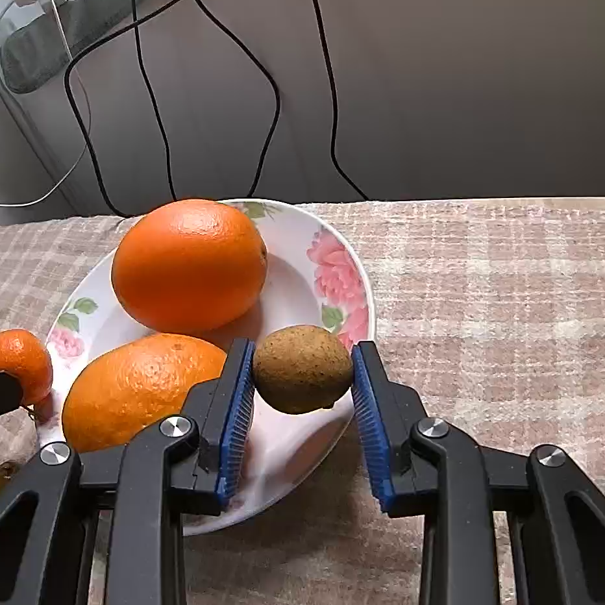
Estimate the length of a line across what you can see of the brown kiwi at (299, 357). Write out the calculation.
Actual size ≈ 2.5 cm
Endpoints: (293, 326), (310, 411)
Size in pixels = √((310 - 293)² + (411 - 326)²) = 87 px
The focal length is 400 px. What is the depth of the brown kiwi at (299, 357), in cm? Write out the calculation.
Distance = focal length · actual size / size in pixels = 400 · 2.5 / 87 = 11.5 cm
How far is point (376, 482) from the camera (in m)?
0.072
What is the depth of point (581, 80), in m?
0.251
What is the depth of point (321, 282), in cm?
18.3
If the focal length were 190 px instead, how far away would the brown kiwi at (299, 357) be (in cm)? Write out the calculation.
Distance = focal length · actual size / size in pixels = 190 · 2.5 / 87 = 5.5 cm
